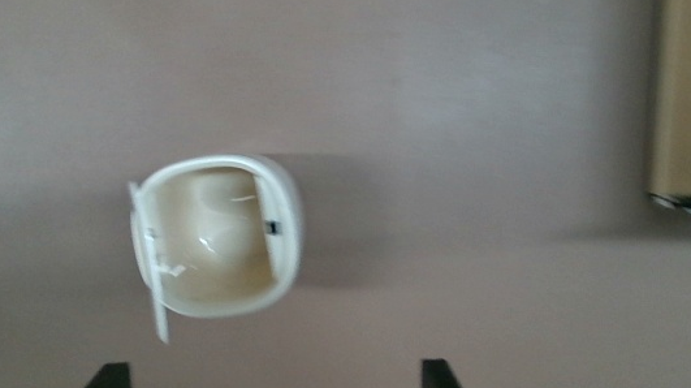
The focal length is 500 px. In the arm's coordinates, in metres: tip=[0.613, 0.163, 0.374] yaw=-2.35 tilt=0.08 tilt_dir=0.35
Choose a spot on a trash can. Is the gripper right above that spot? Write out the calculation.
Trash can: pixel (223, 238)
Spot straight below the gripper: (333, 199)
Gap right in the picture ~ -0.095 m
Gap up in the picture ~ -0.021 m
Picture right, in the arm's axes = (cos(yaw), sin(yaw)) = (cos(-2.35), sin(-2.35)) = (-0.703, -0.711)
Picture up, in the arm's axes = (-sin(yaw), cos(yaw)) = (0.711, -0.703)
Move = gap right * picture right + gap up * picture up = -0.095 * (-0.703, -0.711) + (-0.021) * (0.711, -0.703) = (0.052, 0.082) m
New position = tip + move = (0.613, 0.163) + (0.052, 0.082) = (0.665, 0.245) m
Length of the move = sqrt(0.052**2 + 0.082**2) = 0.097 m
Lined up (within 0.02 m)? 0.097 >= 0.02, so no
